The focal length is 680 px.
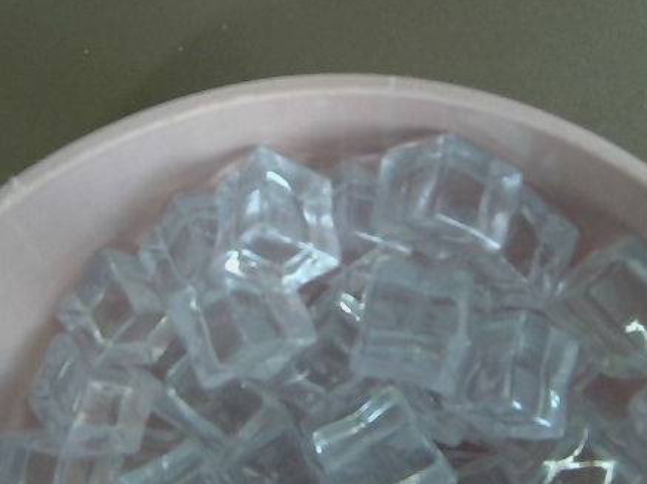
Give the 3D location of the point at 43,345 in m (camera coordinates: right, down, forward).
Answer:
(-0.070, 0.026, 0.175)

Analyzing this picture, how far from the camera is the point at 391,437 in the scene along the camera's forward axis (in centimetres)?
17.1

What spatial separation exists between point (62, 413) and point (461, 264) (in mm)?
105

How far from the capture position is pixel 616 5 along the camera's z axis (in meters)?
0.226

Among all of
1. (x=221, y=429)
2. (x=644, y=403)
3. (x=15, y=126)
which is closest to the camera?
(x=644, y=403)

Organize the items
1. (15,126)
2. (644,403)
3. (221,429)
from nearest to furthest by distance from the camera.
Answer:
(644,403) < (221,429) < (15,126)

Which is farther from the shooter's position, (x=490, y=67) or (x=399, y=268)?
(x=490, y=67)

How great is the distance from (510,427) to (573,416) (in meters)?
0.016

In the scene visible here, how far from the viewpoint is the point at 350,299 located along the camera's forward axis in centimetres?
17.1

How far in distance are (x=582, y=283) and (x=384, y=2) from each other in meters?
0.115

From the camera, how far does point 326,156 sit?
164 mm

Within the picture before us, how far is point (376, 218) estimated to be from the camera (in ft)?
0.539

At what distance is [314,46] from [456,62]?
4.7cm

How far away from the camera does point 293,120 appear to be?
0.141 meters

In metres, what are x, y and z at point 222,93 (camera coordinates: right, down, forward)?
(-0.019, -0.028, 0.127)

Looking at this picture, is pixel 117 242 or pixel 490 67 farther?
pixel 490 67

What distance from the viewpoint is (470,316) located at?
168 mm

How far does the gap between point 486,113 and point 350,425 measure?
8.6cm

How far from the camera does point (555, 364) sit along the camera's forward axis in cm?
16.7

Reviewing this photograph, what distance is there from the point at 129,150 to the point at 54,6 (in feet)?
0.375

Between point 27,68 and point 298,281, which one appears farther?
point 27,68

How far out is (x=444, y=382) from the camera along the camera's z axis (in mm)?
169

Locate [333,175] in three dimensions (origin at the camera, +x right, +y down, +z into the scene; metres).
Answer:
(0.003, -0.016, 0.166)
